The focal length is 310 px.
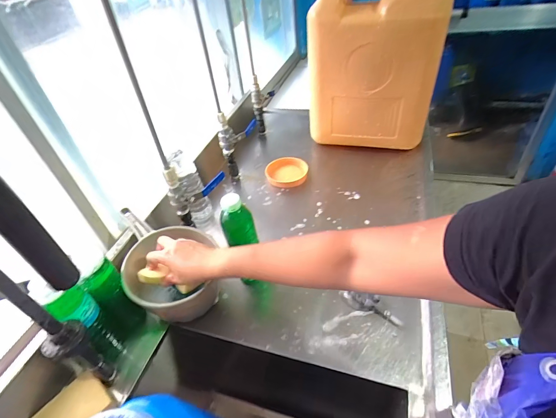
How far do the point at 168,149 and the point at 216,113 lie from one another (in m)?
0.182

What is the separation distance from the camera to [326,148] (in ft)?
3.141

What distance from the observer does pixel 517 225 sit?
0.766 feet

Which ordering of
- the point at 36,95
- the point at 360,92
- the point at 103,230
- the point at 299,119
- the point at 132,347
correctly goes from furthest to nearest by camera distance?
the point at 299,119 > the point at 360,92 > the point at 103,230 > the point at 132,347 > the point at 36,95

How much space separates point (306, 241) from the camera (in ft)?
1.470

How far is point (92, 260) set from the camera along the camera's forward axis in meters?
0.671

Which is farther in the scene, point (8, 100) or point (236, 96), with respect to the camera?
point (236, 96)

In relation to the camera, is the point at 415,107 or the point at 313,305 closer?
the point at 313,305

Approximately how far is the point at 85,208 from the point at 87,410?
35.2 centimetres

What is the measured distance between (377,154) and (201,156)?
0.509m

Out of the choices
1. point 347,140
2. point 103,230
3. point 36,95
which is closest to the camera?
point 36,95

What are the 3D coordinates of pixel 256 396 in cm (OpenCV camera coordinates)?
(-5.4, 46.7, 78.0)

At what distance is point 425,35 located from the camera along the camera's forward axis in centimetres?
74.0

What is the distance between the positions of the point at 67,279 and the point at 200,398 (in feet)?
2.480

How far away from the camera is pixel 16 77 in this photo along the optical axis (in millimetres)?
505

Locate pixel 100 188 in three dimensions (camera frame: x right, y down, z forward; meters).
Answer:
(-0.381, -0.044, 0.673)

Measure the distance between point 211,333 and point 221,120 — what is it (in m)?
0.491

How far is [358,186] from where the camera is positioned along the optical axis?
840mm

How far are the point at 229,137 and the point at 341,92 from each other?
31.6 cm

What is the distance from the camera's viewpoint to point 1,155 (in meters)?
0.515

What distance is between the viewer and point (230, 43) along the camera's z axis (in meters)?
1.020

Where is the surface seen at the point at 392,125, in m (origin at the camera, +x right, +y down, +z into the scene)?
(0.314, -0.228, 0.857)

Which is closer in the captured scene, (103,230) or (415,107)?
(103,230)
